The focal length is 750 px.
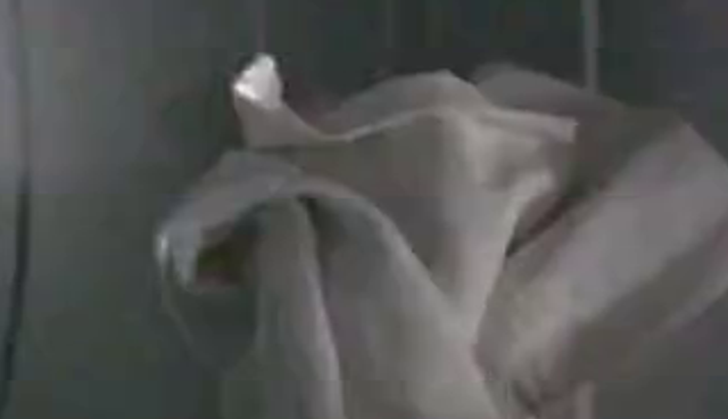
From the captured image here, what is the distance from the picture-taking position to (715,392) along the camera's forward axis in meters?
0.24

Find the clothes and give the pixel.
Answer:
[449, 301]

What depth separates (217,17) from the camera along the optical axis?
26.6cm

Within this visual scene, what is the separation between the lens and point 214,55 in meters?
0.27

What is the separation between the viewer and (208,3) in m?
0.27

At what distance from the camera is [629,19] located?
25.4 cm
